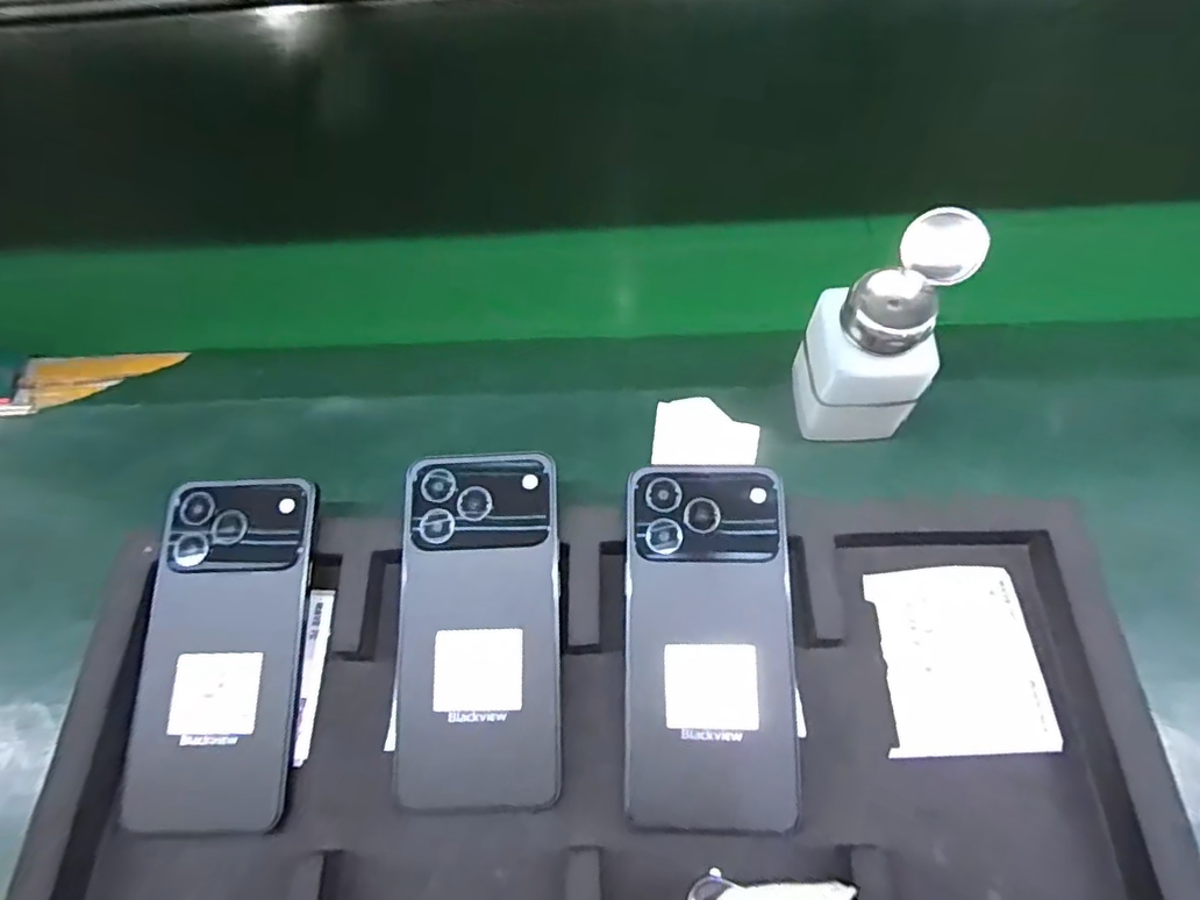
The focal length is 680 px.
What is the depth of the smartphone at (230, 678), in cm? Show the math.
Opposite edges: (241, 481), (199, 834)
True size across the line of sight ≈ 16.9 cm
Apparent size = √((241 - 199)² + (834 - 481)²) = 355 px
Depth = focal length × true size / apparent size = 680 × 16.9 / 355 = 32.4 cm
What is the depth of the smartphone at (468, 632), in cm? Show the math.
Opposite edges: (477, 455), (477, 808)
True size across the line of sight ≈ 16.7 cm
Apparent size = 808 - 455 = 353 px
Depth = focal length × true size / apparent size = 680 × 16.7 / 353 = 32.2 cm
